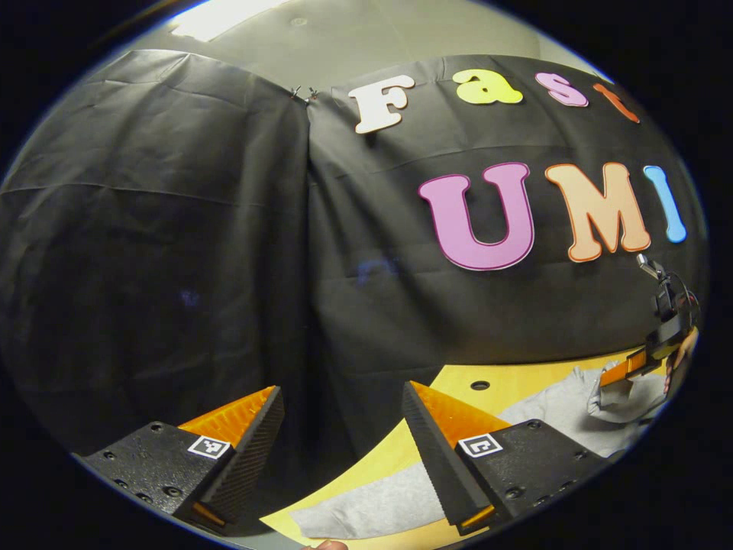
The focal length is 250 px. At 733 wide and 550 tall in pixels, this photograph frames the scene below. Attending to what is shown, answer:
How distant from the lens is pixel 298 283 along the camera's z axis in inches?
25.13

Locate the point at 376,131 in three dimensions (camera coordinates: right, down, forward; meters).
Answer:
(0.045, -0.547, 0.694)

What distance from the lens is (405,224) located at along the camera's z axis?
2.295 ft

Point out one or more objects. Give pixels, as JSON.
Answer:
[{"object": "grey sleeve", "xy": [375, 508]}]

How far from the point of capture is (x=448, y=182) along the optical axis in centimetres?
61.6

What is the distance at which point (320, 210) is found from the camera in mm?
770

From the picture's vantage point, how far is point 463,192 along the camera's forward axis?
0.602 meters

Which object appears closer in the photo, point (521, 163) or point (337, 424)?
point (521, 163)

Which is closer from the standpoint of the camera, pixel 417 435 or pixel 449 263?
pixel 417 435

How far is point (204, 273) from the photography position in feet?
1.329

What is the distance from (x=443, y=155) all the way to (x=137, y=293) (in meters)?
0.825

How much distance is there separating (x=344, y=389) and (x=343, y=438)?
27.4cm

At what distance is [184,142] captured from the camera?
0.348 metres

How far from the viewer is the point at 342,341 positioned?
0.752 m

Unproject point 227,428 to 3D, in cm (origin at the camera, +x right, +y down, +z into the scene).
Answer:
(-6.0, 7.9, 7.6)

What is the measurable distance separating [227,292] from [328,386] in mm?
531

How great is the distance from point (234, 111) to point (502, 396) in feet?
3.568

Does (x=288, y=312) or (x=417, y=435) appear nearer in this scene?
(x=417, y=435)
